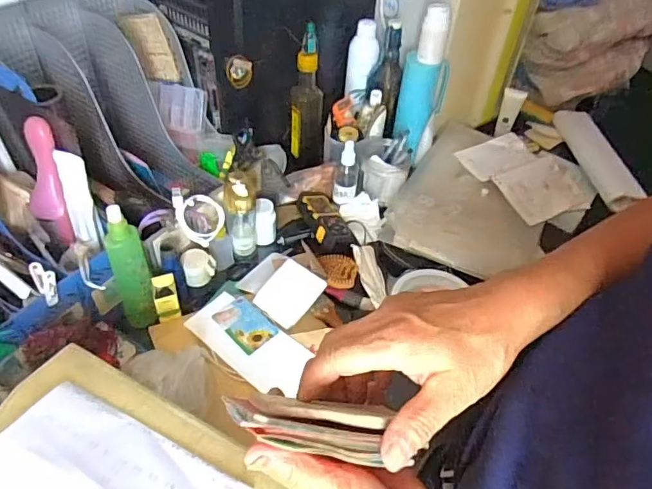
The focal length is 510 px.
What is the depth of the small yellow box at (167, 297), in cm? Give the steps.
Endpoints: (160, 274), (170, 318)
Physical size ≈ 6.1 cm
Size in the image = √((170 − 160)² + (318 − 274)²) = 45 px
Distance = focal length × physical size ÷ size in the image = 510 × 6.1 ÷ 45 = 69.1 cm
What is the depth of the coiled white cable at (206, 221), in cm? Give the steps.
Endpoints: (201, 194), (202, 246)
Physical size ≈ 7.5 cm
Size in the image = √((202 − 201)² + (246 − 194)²) = 52 px
Distance = focal length × physical size ÷ size in the image = 510 × 7.5 ÷ 52 = 73.6 cm
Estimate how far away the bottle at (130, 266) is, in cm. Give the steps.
Endpoints: (110, 204), (147, 327)
Physical size ≈ 16.5 cm
Size in the image = √((147 − 110)² + (327 − 204)²) = 128 px
Distance = focal length × physical size ÷ size in the image = 510 × 16.5 ÷ 128 = 65.7 cm
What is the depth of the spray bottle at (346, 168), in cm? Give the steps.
Endpoints: (351, 140), (342, 203)
Physical size ≈ 10.8 cm
Size in the image = √((351 − 342)² + (203 − 140)²) = 64 px
Distance = focal length × physical size ÷ size in the image = 510 × 10.8 ÷ 64 = 86.1 cm
